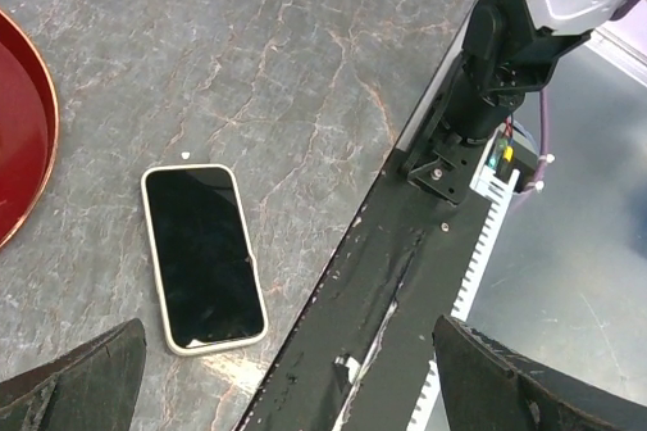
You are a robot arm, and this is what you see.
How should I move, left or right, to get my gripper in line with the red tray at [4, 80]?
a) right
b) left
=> b)
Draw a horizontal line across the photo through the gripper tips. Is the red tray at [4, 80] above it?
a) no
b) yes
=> b)
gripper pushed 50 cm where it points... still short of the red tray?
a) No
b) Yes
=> a)
